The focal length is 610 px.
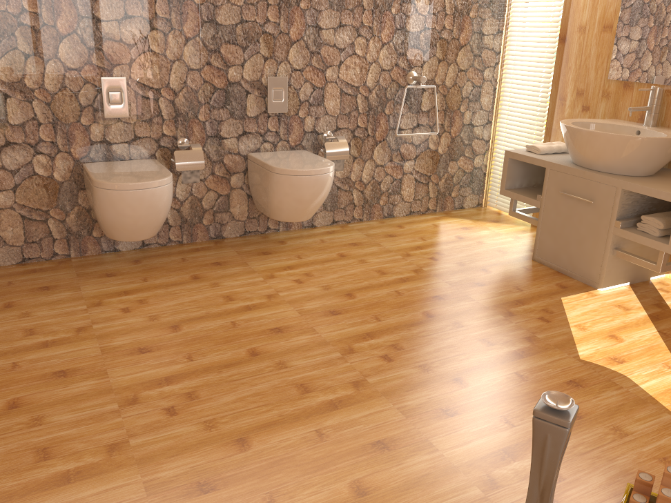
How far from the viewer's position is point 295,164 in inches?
128

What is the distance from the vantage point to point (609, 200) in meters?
2.97

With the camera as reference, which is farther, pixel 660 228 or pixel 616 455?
pixel 660 228

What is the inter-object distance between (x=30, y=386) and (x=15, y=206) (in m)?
1.27

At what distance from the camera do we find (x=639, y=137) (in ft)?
9.32

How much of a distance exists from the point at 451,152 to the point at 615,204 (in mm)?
1438

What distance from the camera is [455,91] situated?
4.05 m

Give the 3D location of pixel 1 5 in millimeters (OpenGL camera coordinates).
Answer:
(-1499, 1104, -2749)

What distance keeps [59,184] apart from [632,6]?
3.14m

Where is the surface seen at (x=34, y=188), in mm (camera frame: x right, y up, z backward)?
(-1498, 316, -3054)

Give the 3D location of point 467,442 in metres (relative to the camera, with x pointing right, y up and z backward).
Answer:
(0.41, -0.60, -1.91)

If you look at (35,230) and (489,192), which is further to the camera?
(489,192)

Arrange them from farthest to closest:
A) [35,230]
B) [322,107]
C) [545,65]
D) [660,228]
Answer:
[545,65] → [322,107] → [35,230] → [660,228]

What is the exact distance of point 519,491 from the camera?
171cm

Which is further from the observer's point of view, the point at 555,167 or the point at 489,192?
the point at 489,192

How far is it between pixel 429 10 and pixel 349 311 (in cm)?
208

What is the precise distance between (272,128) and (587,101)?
186 centimetres

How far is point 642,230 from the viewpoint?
290 cm

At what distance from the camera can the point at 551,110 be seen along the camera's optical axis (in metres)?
3.85

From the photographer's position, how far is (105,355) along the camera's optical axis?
2.33 m

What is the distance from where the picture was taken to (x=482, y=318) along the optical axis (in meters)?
2.74

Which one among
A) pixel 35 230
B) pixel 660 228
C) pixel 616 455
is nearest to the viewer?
pixel 616 455

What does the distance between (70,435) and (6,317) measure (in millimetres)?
975
